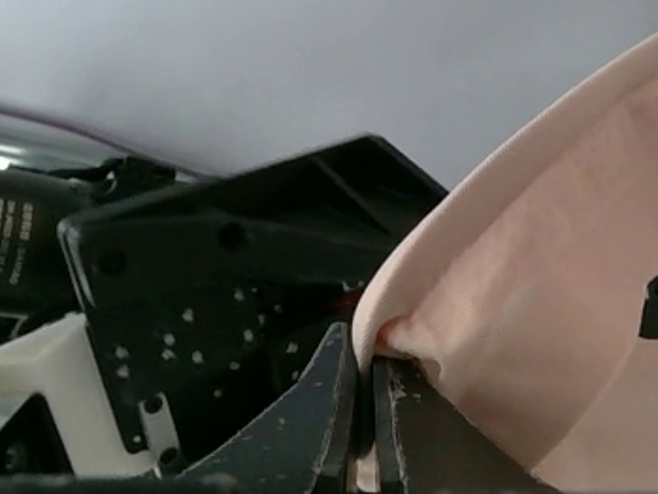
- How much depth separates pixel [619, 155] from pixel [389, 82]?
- 633 mm.
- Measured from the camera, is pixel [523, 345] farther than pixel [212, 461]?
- Yes.
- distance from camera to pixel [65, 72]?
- 817 mm.
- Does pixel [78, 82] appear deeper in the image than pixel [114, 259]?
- Yes.
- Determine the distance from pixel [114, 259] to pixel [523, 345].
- 118 mm.
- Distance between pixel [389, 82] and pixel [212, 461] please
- 714 mm.
